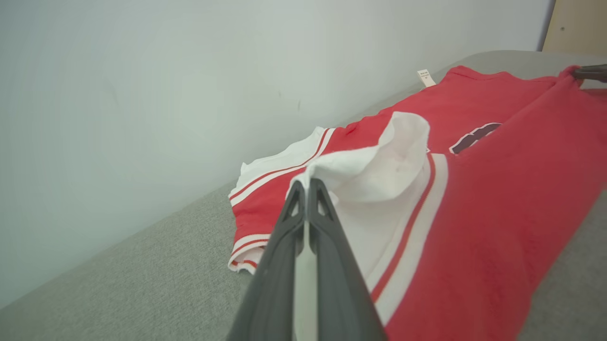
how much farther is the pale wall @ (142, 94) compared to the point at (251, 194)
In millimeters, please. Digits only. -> 91
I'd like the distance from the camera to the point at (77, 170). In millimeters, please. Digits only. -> 320
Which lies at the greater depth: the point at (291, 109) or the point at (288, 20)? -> point at (291, 109)
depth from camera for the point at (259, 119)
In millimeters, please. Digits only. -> 434
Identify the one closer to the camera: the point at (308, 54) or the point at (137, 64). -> point at (137, 64)
